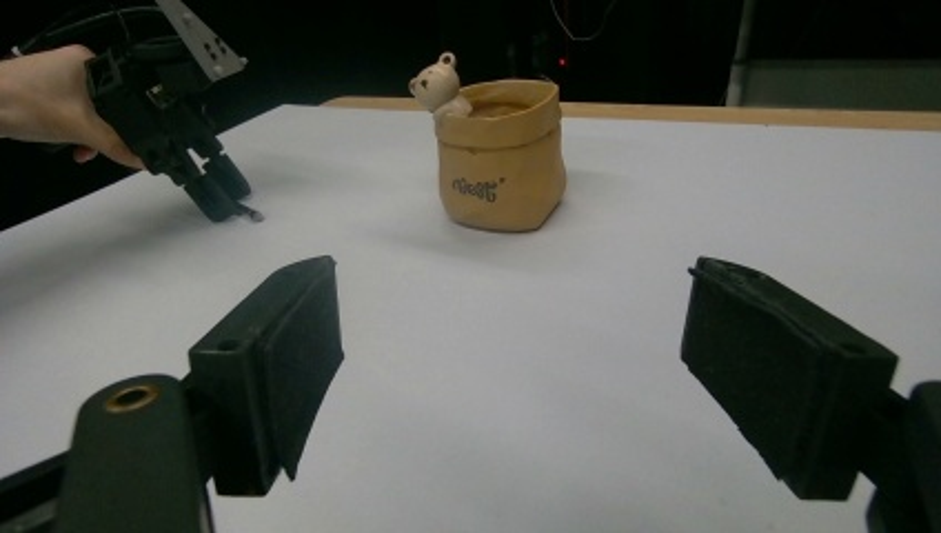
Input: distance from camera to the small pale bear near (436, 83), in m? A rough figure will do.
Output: Around 0.27m.
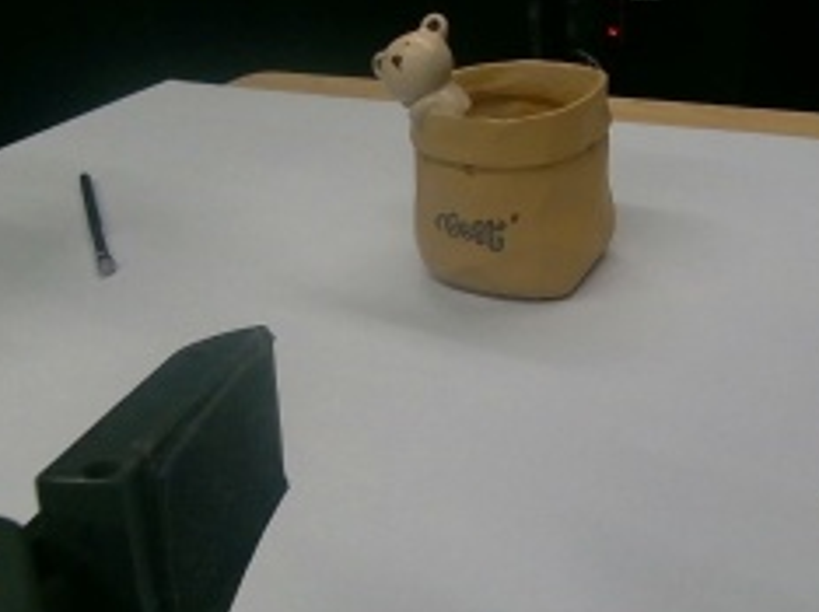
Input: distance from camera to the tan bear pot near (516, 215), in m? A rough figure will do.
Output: Around 0.29m.
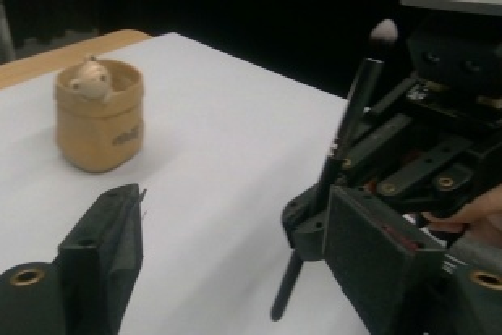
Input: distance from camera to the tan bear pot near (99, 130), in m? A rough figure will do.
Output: Around 0.30m.
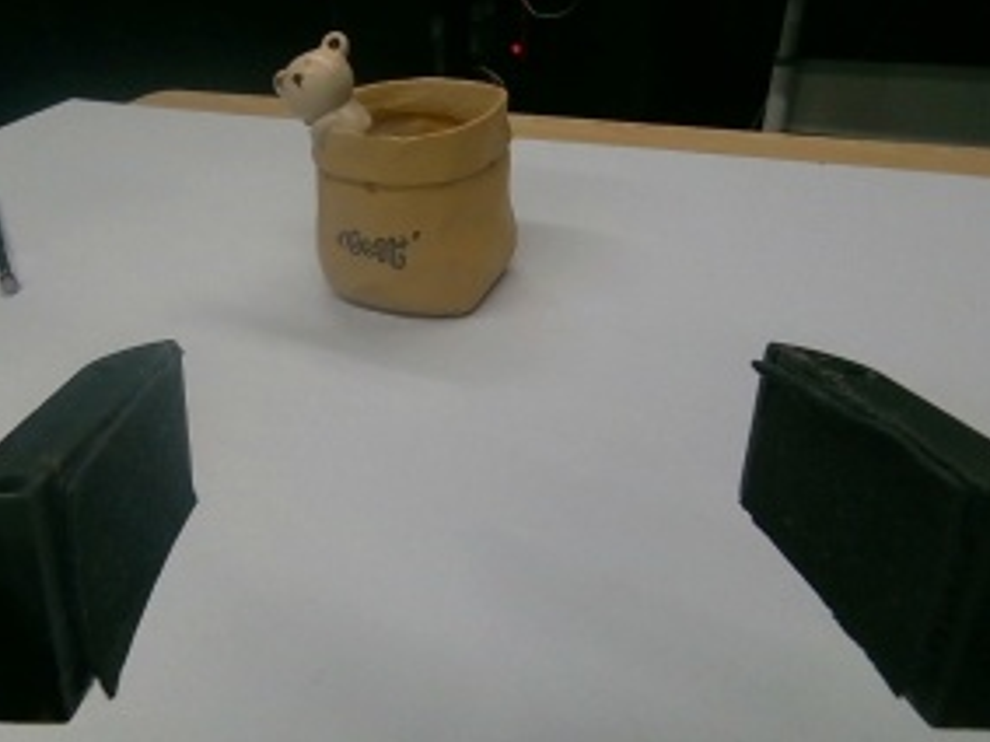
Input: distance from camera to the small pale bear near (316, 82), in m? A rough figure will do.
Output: Around 0.27m.
